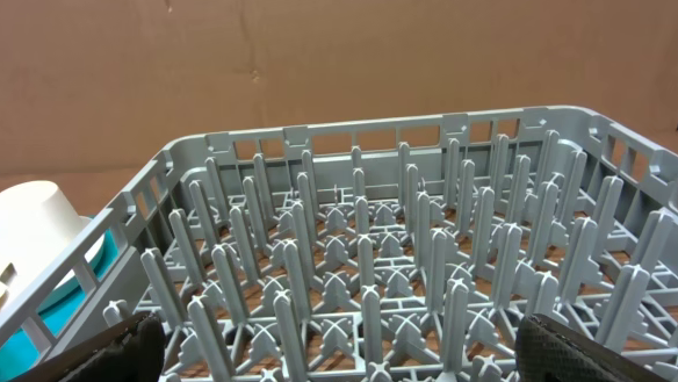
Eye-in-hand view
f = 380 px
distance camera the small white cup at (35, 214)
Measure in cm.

The depth is 37.6 cm.

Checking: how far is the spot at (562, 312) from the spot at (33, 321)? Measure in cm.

roughly 37.2 cm

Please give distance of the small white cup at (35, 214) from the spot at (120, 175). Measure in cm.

Best guess: 26.8 cm.

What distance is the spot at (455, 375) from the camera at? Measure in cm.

I'd estimate 25.3 cm.

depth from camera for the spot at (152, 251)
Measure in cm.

About 28.5 cm.

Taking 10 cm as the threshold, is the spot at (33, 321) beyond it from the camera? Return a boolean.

True

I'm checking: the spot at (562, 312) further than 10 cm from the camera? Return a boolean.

True

